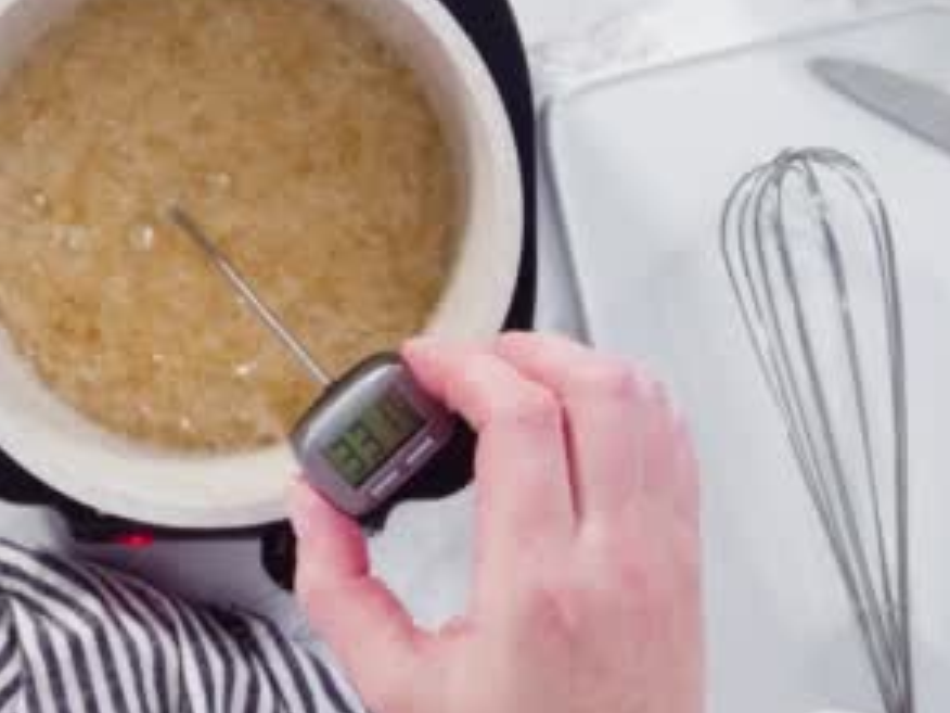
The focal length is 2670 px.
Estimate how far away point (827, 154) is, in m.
0.947
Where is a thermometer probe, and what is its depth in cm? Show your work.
Location: (346, 408)
Edges: (174, 206), (408, 480)
Size in pixels = sqrt((408 - 174)**2 + (480 - 206)**2) = 360 px
Real size ~ 10.5 cm
Distance from the camera = focal length * real size / size in pixels = 2670 * 10.5 / 360 = 77.9 cm
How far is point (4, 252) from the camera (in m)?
0.849
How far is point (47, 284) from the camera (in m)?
0.850
